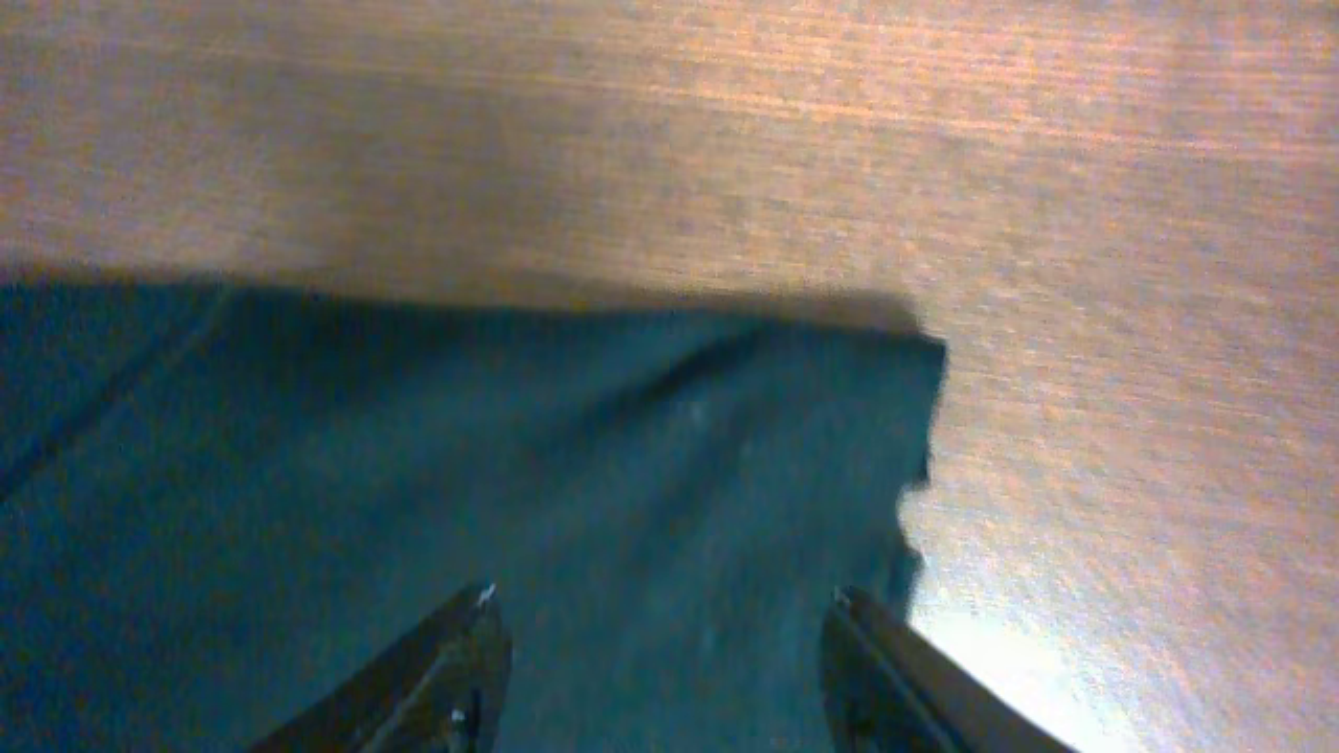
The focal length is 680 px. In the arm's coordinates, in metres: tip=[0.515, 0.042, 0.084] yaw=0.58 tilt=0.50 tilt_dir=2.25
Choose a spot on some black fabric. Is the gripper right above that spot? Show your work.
Black fabric: pixel (350, 459)
Where the gripper would land: (681, 526)
Offset right in the picture ≈ -0.094 m
Offset up in the picture ≈ 0.016 m
Picture right, in the arm's axes = (cos(yaw), sin(yaw)) = (cos(0.58), sin(0.58)) = (0.836, 0.548)
Picture up, in the arm's axes = (-sin(yaw), cos(yaw)) = (-0.548, 0.836)
Move = offset right * picture right + offset up * picture up = -0.094 * (0.836, 0.548) + 0.016 * (-0.548, 0.836) = (-0.087, -0.038) m
New position = tip + move = (0.515, 0.042) + (-0.087, -0.038) = (0.428, 0.004) m
Length of the move = sqrt((-0.087)^2 + (-0.038)^2) = 0.095 m
Lined up (within 0.02 m)? 0.095 >= 0.02, so no
